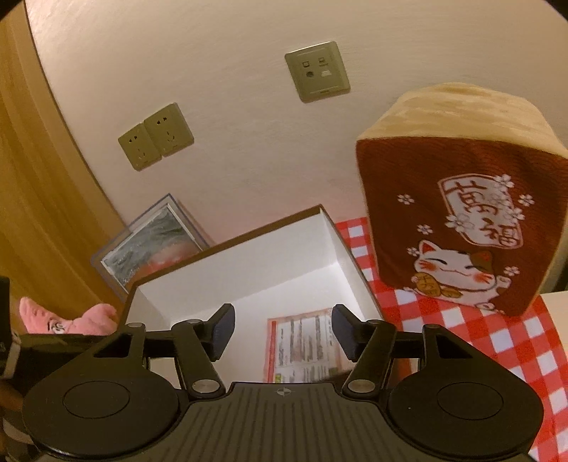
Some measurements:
Operator: I'd like the distance from the camera to the brown cat cushion at (458, 227).
1: 10.9 centimeters
2: 23.1 centimeters
3: 49.0 centimeters
Robot: 2
Operator: Compute the norm of the vector from the spot at (398, 47) to the brown cat cushion at (458, 227).
1: 30.5 centimeters
2: 20.8 centimeters
3: 9.7 centimeters
4: 14.2 centimeters
Robot: 1
Operator: State how much farther from the camera the spot at (267, 356) is than the spot at (413, 209).
1: 32.0 centimeters
2: 9.2 centimeters
3: 21.1 centimeters
4: 14.0 centimeters
Robot: 2
Operator: Estimate how far from the lens the spot at (209, 210) is.
1: 214.1 centimeters
2: 87.5 centimeters
3: 55.9 centimeters
4: 136.9 centimeters
Robot: 3
Operator: I want to know how far the spot at (152, 51) is from the camera.
1: 17.5 centimeters
2: 34.4 centimeters
3: 8.9 centimeters
Robot: 2
Operator: Find the depth of the spot at (398, 47).
1: 106.1 centimeters
2: 30.6 centimeters
3: 16.4 centimeters
4: 57.0 centimeters
Robot: 2
